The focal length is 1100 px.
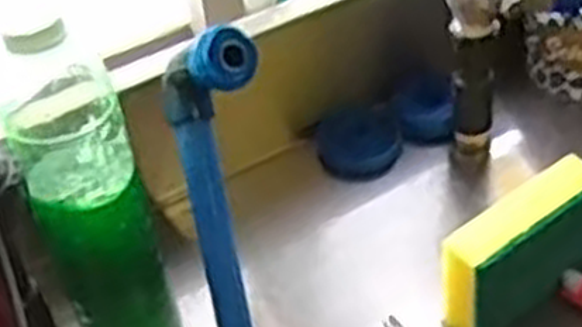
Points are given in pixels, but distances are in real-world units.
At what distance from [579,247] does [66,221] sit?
0.286 meters

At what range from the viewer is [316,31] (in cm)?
74.4

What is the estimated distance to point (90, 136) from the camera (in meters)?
0.551

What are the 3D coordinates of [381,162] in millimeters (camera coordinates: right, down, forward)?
(59, 0, 722)

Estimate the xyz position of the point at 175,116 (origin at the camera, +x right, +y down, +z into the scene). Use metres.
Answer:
(-0.065, -0.026, 0.624)

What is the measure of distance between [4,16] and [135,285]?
0.224m

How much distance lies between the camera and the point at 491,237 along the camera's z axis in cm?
57.8

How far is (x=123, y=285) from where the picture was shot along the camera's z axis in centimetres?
63.6

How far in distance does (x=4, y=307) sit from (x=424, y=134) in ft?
1.471

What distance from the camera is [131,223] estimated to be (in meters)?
0.610

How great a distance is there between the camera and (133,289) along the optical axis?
64.1 centimetres

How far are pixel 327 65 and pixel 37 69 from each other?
19.6 centimetres

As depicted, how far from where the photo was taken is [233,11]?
0.766m

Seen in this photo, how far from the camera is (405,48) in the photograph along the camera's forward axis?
0.749 metres

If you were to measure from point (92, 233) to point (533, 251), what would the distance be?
0.785ft

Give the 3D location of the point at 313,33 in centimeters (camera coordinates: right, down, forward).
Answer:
(1.5, -8.8, 74.4)

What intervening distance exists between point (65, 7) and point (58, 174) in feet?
0.700

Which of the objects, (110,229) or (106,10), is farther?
(106,10)

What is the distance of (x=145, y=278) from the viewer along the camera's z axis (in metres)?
0.641

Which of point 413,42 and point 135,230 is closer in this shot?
point 135,230

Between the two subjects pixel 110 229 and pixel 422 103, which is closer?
pixel 110 229
